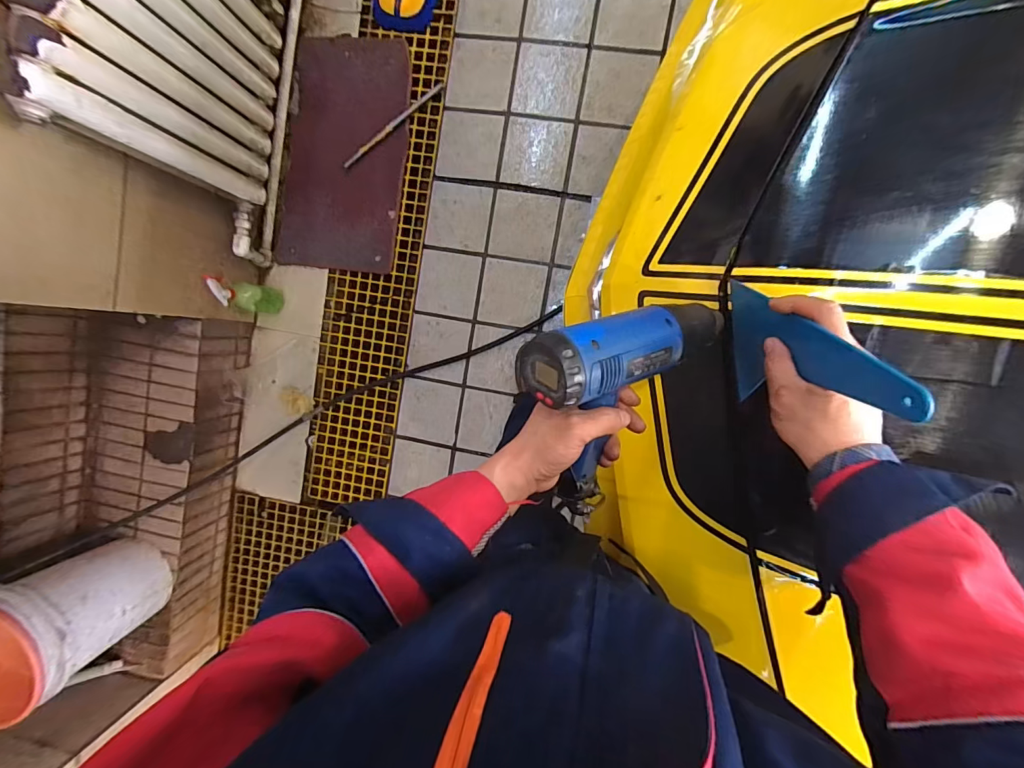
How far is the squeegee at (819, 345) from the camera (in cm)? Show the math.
Endpoints: (731, 320), (930, 421)
Physical span ~ 20.0 cm
Span in pixels = sqrt((930 - 731)**2 + (421 - 320)**2) = 223 px
Focal length ~ 430 px
Depth = focal length * physical span / span in pixels = 430 * 20.0 / 223 = 38.6 cm
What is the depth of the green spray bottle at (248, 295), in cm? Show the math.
Endpoints: (205, 286), (284, 299)
Physical span ~ 24.6 cm
Span in pixels = sqrt((284 - 205)**2 + (299 - 286)**2) = 80 px
Depth = focal length * physical span / span in pixels = 430 * 24.6 / 80 = 132.2 cm
